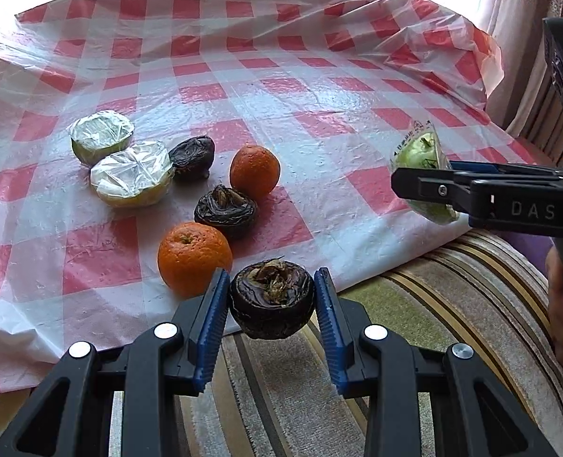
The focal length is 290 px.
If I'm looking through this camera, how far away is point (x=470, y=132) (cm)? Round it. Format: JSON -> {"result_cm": 35}
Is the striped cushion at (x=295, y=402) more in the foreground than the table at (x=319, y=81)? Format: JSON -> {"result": true}
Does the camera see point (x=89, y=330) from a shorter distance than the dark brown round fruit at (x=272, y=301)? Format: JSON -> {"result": false}
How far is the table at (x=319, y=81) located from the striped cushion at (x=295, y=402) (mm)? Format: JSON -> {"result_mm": 404}
